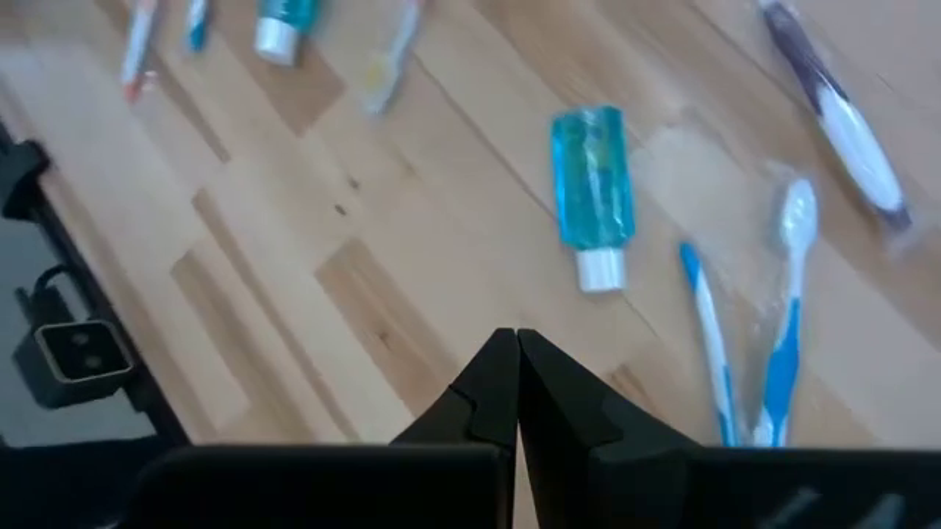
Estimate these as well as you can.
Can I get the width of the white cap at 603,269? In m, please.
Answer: Maybe 0.02 metres.
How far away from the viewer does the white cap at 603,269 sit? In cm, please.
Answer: Looks like 23 centimetres.
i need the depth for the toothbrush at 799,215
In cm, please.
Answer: Its depth is about 21 centimetres.
